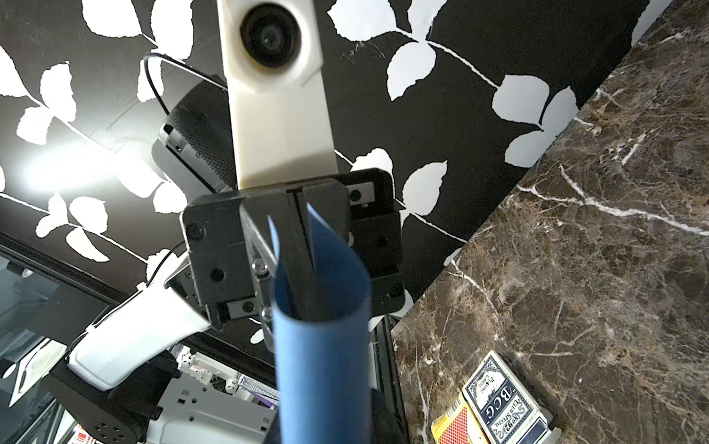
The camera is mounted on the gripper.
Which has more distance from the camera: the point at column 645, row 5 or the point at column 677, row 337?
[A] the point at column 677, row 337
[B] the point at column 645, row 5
[B] the point at column 645, row 5

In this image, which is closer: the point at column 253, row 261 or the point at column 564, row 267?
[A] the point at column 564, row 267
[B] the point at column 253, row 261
[B] the point at column 253, row 261

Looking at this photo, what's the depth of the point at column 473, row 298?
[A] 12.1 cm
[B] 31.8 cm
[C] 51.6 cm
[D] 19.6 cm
[C] 51.6 cm

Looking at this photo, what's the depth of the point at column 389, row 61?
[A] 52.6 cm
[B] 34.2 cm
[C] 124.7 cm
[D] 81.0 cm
[A] 52.6 cm

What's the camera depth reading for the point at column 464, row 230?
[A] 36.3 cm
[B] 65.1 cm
[B] 65.1 cm

